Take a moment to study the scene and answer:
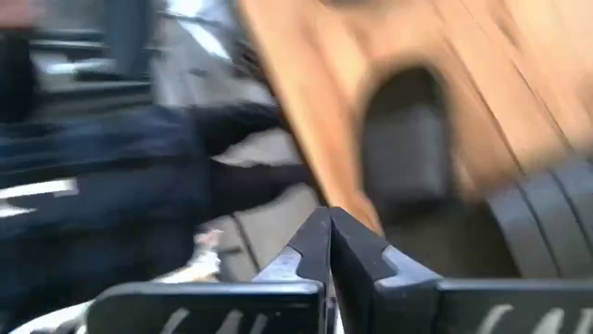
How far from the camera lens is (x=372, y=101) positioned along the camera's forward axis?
32.6 cm

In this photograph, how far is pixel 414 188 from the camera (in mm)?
311

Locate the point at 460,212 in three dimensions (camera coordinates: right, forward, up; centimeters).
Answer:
(16.4, 30.8, -4.6)

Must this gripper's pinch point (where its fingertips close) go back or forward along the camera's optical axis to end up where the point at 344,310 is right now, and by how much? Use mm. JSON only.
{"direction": "back", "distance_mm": 27}

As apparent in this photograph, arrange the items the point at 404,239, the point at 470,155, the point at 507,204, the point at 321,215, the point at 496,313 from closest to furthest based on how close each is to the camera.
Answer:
the point at 496,313 → the point at 321,215 → the point at 507,204 → the point at 470,155 → the point at 404,239

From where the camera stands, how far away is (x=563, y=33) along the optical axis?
23.0 centimetres

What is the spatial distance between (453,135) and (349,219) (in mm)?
249

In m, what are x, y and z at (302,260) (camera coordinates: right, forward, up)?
(0.000, 0.067, -0.020)

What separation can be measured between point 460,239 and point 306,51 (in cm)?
28.1

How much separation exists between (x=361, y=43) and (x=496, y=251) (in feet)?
0.843

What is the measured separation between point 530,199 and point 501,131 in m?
0.086

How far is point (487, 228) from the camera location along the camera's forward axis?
29.6 centimetres

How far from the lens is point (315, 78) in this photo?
1.242ft

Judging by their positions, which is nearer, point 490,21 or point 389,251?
point 389,251

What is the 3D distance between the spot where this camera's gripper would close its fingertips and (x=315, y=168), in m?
0.309

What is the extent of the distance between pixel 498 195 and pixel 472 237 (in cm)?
10.6

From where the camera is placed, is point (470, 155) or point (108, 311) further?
point (470, 155)

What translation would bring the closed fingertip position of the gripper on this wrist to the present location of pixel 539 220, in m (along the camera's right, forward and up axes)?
(0.155, 0.098, -0.018)

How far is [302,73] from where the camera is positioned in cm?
38.9

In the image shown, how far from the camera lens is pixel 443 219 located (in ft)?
1.043

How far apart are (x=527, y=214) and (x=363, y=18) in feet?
0.796

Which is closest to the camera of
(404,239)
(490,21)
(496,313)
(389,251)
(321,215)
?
(496,313)

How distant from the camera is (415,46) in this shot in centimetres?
29.8

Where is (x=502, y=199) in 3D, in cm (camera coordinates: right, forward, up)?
(14.5, 21.6, -2.2)

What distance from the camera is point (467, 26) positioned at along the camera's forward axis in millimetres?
267

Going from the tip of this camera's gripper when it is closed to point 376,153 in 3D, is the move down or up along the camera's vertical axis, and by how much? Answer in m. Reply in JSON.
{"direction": "up", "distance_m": 0.035}

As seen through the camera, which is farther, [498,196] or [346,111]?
[346,111]
